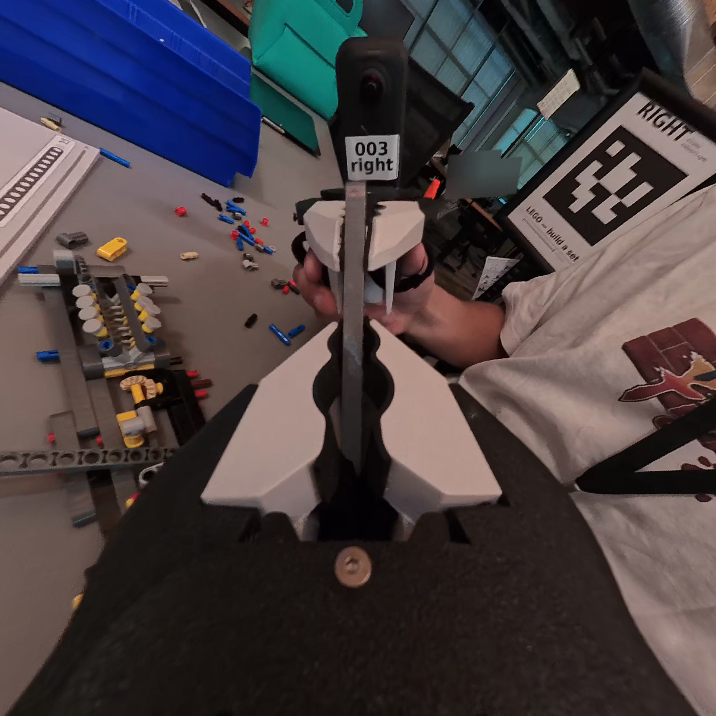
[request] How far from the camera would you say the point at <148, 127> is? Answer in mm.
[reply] 319
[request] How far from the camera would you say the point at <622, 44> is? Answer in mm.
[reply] 3852
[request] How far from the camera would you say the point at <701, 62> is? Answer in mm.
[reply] 2875
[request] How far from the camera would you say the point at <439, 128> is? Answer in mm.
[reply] 1038
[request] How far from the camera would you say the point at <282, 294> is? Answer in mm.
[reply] 318
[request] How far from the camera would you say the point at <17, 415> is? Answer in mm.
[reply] 143
